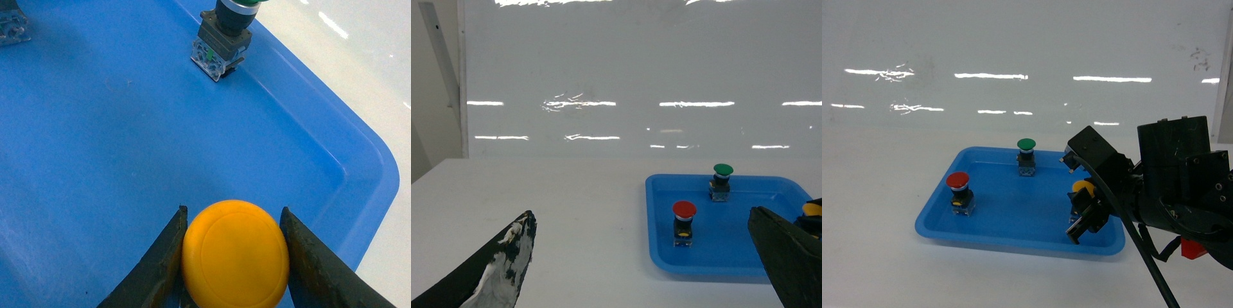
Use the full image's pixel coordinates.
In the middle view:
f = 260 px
Query: Is the separation between the red button at column 684, row 209 and the tool tip below 30 inches?
a) No
b) Yes
Result: b)
